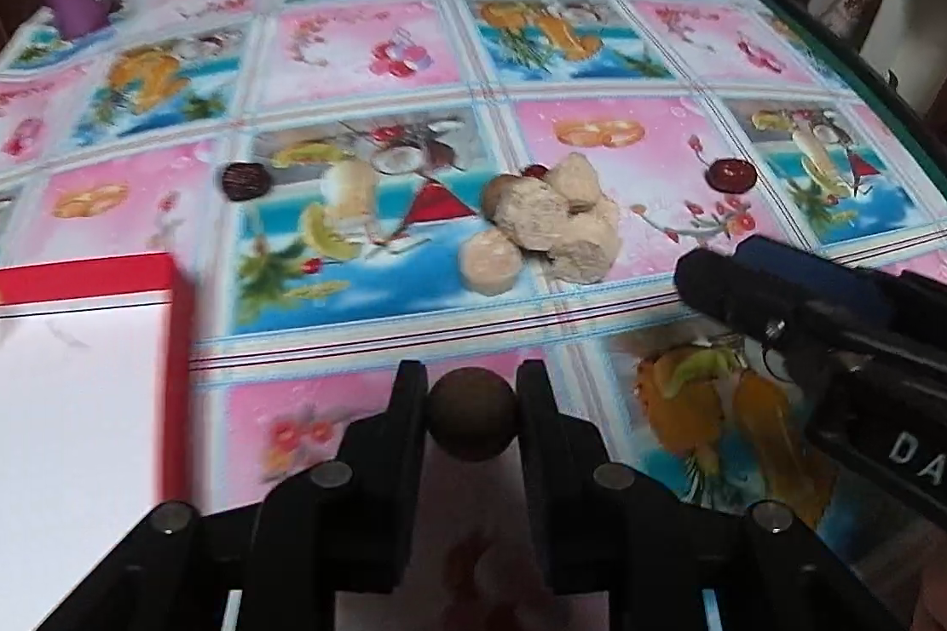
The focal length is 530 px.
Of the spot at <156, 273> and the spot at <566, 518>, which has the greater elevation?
It's the spot at <566, 518>.

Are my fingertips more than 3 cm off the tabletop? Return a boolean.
true

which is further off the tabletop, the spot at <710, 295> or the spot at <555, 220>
The spot at <710, 295> is higher.

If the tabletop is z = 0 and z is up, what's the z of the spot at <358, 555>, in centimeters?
Its height is 9.3 cm.

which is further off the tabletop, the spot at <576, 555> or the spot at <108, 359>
It's the spot at <576, 555>.

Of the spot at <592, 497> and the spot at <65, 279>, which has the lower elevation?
The spot at <65, 279> is lower.

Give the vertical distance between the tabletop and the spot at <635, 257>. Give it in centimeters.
It's 0.0 cm up.

